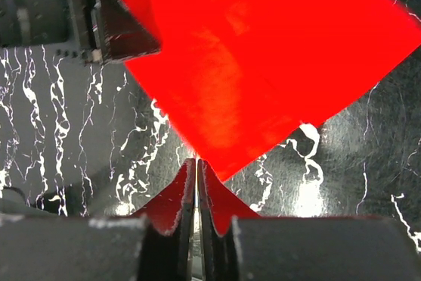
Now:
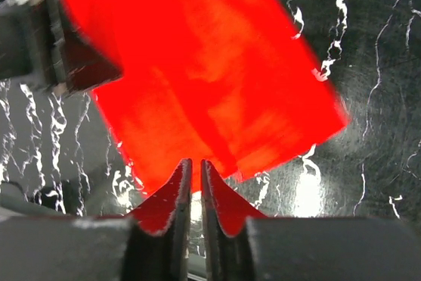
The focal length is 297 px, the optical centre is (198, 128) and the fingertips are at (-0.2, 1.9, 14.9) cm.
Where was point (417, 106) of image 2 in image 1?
[416, 105]
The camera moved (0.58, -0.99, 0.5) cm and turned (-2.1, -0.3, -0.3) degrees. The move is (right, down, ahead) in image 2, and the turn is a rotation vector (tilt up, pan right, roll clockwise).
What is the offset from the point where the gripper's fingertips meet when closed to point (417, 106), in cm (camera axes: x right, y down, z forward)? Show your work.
Match in image 1: (416, 105)
Lens distortion: small
With the camera's turn undone = (416, 105) rotated by (2.1, 0.3, 0.3) degrees = (419, 95)
Disparity in y = 95 - 106 = -11 px
Pixels from centre = 95 - 128 = -33 px
Depth = (focal length * move down - pixels from centre * move ahead) / disparity = (297 * (-0.99) - (-33) * 0.5) / (-11) = (-294.03 - (-16.5)) / (-11) = -277.53 / (-11) = 25.2 cm
Right of the camera ≈ 18.8 cm
Down from the camera ≈ -1.9 cm
Offset = (right, down, depth) - fingertips = (18.8, -1.9, 25.2) - (-0.2, 1.9, 14.9) = (19.0, -3.8, 10.3) cm
If I closed now, would that point be between the fingertips? no
